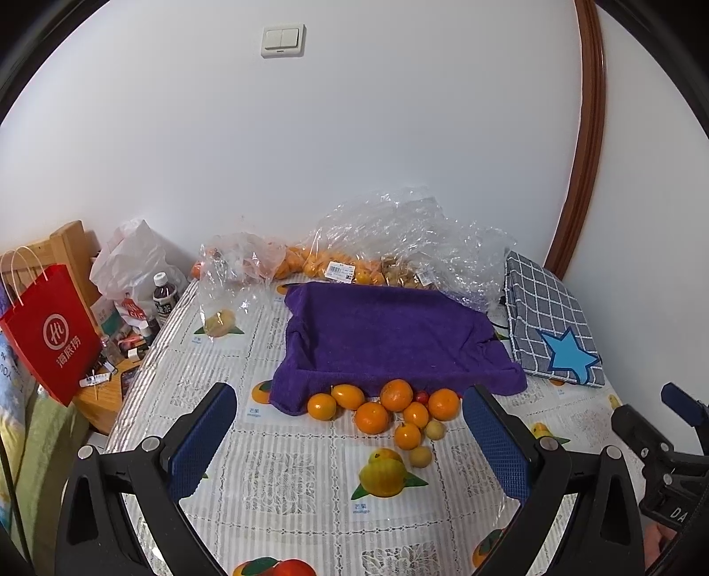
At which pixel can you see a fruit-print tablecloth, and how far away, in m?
(283,478), 0.248 m

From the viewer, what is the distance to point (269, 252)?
20.32 inches

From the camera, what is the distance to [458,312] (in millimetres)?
494

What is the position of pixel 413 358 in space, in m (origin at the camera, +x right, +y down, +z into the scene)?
(0.098, 0.079, 0.411)

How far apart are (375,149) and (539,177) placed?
453 mm

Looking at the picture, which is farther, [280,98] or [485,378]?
[280,98]

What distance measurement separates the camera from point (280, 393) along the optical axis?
12.86 inches

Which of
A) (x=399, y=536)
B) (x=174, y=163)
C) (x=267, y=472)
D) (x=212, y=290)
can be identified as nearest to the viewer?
(x=399, y=536)

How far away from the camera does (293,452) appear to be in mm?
277

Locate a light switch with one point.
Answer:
(286, 41)

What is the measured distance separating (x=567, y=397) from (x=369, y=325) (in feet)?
1.291

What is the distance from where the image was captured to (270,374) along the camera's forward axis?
365 mm

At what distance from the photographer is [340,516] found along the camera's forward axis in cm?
22.0

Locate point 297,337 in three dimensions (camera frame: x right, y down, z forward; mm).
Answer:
(-75, 42, 380)

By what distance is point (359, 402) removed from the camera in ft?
1.059

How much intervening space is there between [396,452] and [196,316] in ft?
1.296

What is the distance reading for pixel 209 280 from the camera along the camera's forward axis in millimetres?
432

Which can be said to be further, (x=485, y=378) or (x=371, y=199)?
(x=371, y=199)

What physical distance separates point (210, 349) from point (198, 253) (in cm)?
37.4
